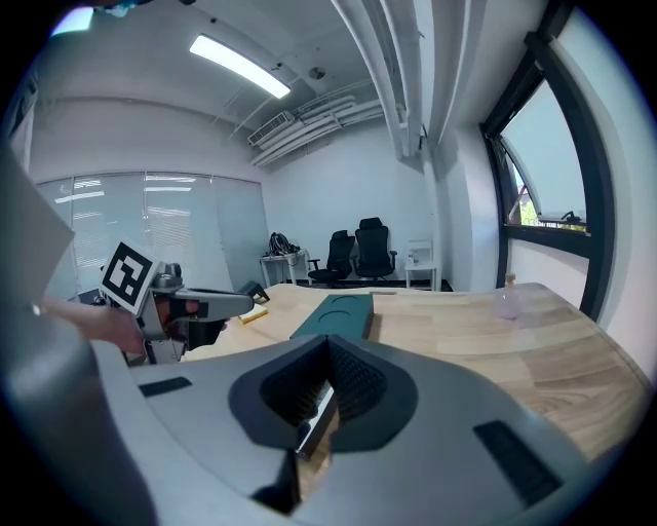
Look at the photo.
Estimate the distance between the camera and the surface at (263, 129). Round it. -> 204 cm.
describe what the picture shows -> A fisheye view over a gripper's dark jaws shows a wooden table with a dark green box-like object, a second gripper with a black-and-white marker at left, and office chairs against a white wall behind.
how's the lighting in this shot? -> It's evenly lit with a cool tint, from a ceiling light and a window, with dark vignetting at the corners.
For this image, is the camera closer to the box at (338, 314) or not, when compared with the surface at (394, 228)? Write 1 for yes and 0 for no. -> 1
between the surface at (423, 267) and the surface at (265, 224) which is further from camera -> The surface at (265, 224).
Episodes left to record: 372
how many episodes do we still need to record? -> 372 episodes
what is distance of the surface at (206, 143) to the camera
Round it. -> 192 cm.
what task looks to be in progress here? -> Tabletop manipulation with hand-held grippers, exact goal unclear
